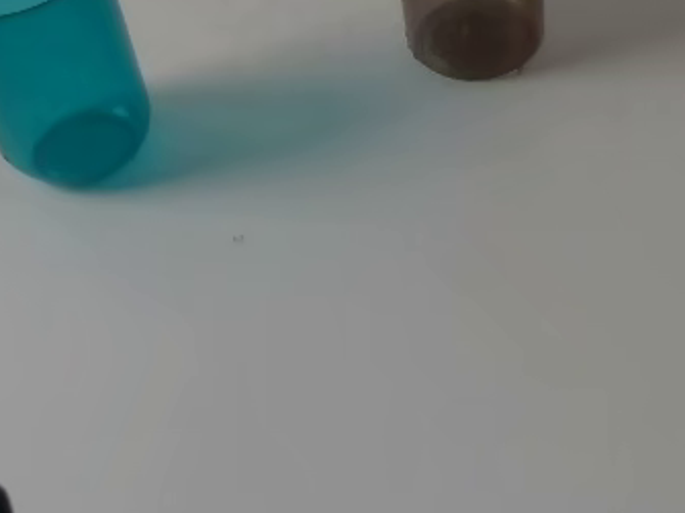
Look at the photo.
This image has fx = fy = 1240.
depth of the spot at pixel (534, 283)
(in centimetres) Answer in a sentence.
The depth at the spot at pixel (534, 283) is 45.6 cm.

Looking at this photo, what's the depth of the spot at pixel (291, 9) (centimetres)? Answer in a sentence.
From the viewpoint of this photo, the spot at pixel (291, 9) is 57.4 cm away.

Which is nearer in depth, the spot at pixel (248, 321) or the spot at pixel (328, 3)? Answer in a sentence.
Of the two, the spot at pixel (248, 321) and the spot at pixel (328, 3), the one nearest the camera is the spot at pixel (248, 321).

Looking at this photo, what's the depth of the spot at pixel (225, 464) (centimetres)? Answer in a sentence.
The distance from the camera to the spot at pixel (225, 464) comes out to 42.4 cm.

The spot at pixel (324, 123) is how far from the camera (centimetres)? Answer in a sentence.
The range from the camera to the spot at pixel (324, 123) is 52.4 cm.

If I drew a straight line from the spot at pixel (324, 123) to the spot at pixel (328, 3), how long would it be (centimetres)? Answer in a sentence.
distance from the spot at pixel (324, 123) to the spot at pixel (328, 3) is roughly 8.0 cm

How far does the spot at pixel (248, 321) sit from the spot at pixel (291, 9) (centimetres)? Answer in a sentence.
The spot at pixel (291, 9) and the spot at pixel (248, 321) sit about 17.8 cm from each other.

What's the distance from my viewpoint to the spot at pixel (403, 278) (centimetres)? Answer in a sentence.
The camera is separated from the spot at pixel (403, 278) by 46.5 cm.

